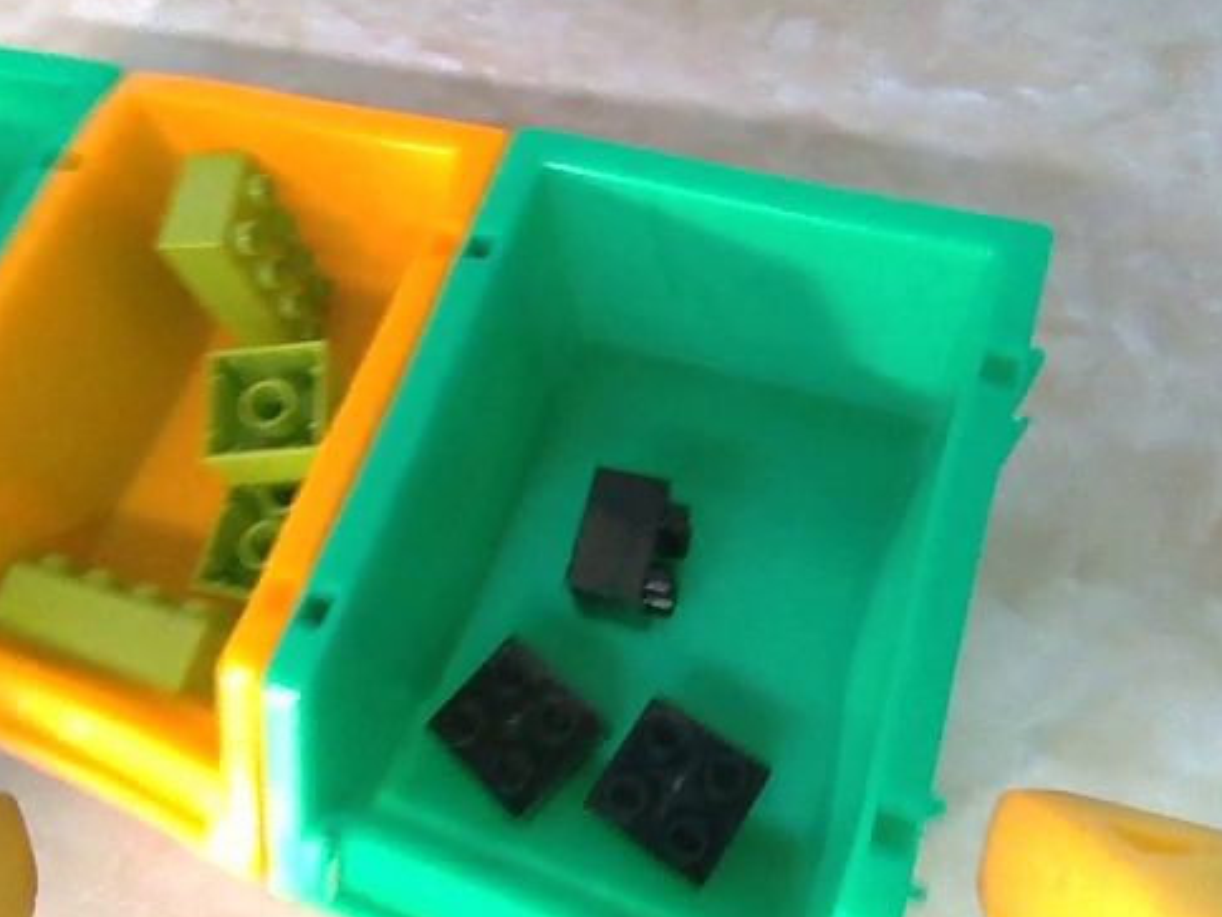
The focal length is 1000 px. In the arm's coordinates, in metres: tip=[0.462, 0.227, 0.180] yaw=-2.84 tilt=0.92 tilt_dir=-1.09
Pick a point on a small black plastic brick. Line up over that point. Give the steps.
Small black plastic brick: pixel (680, 786)
Where the gripper would land: (653, 903)
Gap right in the picture ≈ 0.007 m
Gap up in the picture ≈ 0.024 m
Picture right, in the arm's axes = (cos(yaw), sin(yaw)) = (cos(-2.84), sin(-2.84)) = (-0.955, -0.297)
Picture up, in the arm's axes = (-sin(yaw), cos(yaw)) = (0.297, -0.955)
Move = gap right · picture right + gap up · picture up = 0.007 · (-0.955, -0.297) + 0.024 · (0.297, -0.955) = (0.000, -0.025) m
Goal = tip + move = (0.462, 0.227) + (0.000, -0.025) = (0.462, 0.202) m
Length of the move = √(0.000² + (-0.025)²) = 0.025 m
Lined up before moving (within 0.02 m)? 0.025 ≥ 0.02, so no
